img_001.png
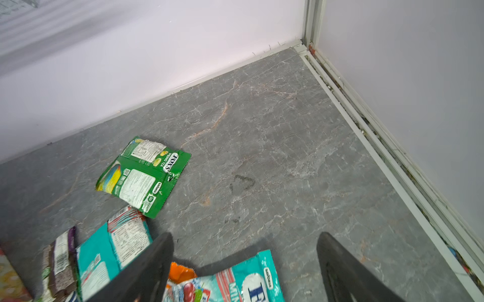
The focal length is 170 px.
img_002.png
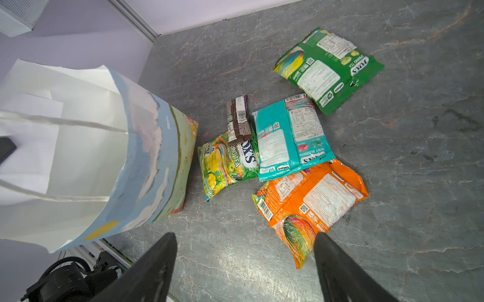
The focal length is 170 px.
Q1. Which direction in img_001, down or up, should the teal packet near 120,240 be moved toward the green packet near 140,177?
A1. up

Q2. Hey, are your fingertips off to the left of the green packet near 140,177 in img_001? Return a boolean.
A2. false

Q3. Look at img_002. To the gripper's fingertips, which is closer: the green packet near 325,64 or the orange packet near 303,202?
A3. orange packet

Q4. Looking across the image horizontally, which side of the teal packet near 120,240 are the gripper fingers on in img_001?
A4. right

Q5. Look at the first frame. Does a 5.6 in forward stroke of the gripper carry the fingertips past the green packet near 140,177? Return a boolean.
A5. false

